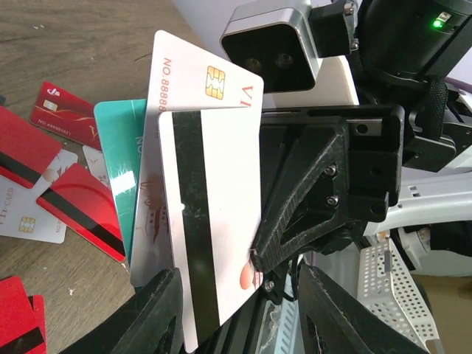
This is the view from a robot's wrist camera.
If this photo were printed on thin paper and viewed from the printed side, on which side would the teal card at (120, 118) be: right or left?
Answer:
left
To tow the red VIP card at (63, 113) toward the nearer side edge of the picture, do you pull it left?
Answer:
yes
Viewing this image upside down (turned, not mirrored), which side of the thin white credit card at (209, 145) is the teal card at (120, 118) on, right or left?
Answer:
right
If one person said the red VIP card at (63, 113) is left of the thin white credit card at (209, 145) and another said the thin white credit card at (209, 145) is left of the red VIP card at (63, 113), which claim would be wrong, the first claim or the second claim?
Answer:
the second claim
